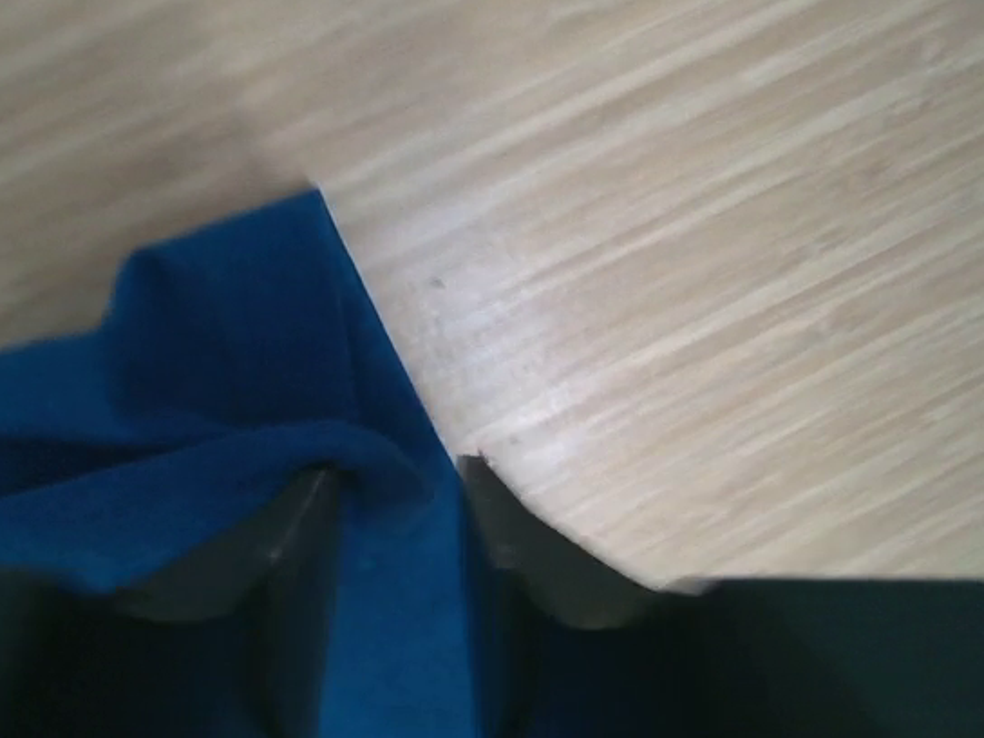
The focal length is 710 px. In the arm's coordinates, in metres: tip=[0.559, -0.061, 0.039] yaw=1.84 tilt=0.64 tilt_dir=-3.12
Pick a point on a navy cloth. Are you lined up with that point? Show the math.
Navy cloth: pixel (82, 460)
Where the gripper would land if lowered vertically: (390, 459)
Error right in the image ≈ -0.063 m
Error up in the image ≈ 0.002 m
Image right, in the arm's axes = (cos(yaw), sin(yaw)) = (cos(1.84), sin(1.84)) = (-0.266, 0.964)
Image up, in the arm's axes = (-sin(yaw), cos(yaw)) = (-0.964, -0.266)
Move = error right × image right + error up × image up = -0.063 × (-0.266, 0.964) + 0.002 × (-0.964, -0.266) = (0.015, -0.061) m
New position = tip + move = (0.559, -0.061) + (0.015, -0.061) = (0.574, -0.122) m
Length of the move = √(0.015² + (-0.061)²) = 0.063 m
Lined up (within 0.02 m)? 0.063 ≥ 0.02, so no
